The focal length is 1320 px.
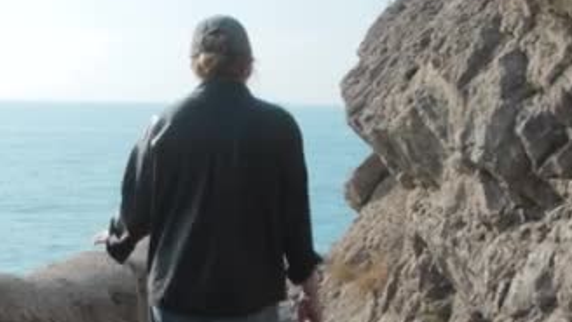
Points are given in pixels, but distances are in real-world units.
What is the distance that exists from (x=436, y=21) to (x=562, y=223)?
3.47m

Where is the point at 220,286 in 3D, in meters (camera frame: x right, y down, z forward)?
(-0.27, 0.51, 5.40)

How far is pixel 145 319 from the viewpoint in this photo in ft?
27.2

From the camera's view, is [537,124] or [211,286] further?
[537,124]

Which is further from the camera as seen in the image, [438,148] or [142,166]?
[438,148]

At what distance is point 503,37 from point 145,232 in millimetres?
4541

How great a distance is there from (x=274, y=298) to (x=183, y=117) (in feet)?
2.78

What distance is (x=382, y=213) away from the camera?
1505 cm

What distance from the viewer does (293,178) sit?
18.2ft

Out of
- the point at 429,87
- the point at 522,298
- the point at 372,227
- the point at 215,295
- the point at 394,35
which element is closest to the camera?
the point at 215,295

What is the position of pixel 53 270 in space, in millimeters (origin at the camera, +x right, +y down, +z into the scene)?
(-1364, 645, 7670)

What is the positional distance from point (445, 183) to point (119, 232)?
478 centimetres

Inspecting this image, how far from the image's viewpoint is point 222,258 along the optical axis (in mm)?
5402

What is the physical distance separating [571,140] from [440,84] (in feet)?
6.26

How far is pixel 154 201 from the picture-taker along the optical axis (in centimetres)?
555

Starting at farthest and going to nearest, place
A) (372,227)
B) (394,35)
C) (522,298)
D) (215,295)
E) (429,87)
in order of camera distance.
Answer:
(372,227)
(394,35)
(429,87)
(522,298)
(215,295)

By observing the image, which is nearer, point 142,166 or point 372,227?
point 142,166

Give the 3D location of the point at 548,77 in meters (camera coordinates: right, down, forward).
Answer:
(1.66, -0.53, 8.52)

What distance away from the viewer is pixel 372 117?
11.7 m

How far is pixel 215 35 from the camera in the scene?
5504 mm

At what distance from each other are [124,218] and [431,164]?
544cm

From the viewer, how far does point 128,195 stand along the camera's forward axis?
18.7 ft

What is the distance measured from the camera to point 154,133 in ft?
18.2
